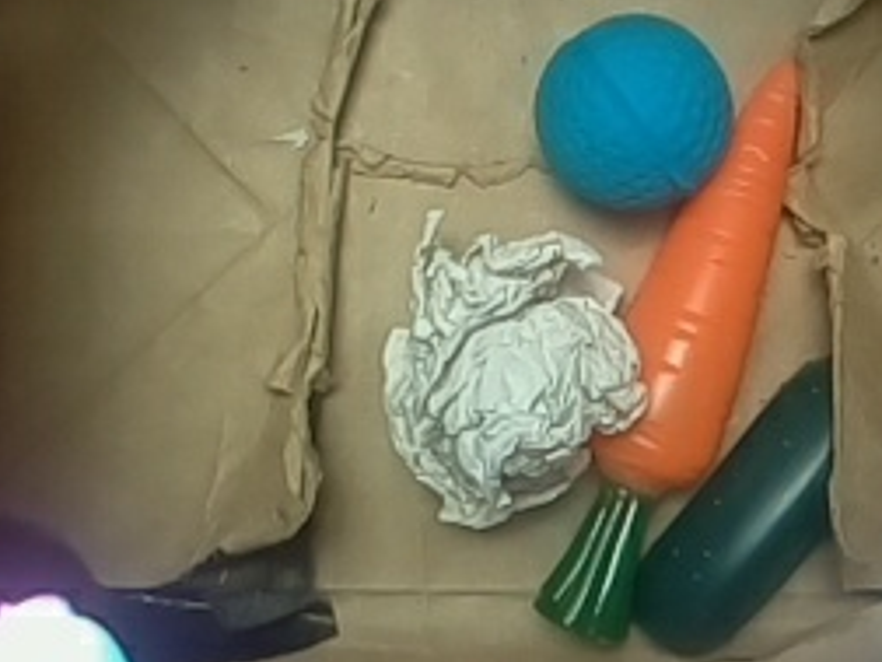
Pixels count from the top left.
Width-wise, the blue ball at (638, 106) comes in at 1.5 inches.
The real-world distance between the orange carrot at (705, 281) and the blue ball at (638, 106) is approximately 1.5 inches.
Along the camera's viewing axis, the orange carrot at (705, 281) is 9.1 inches out.
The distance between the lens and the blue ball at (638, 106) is 8.6 inches.
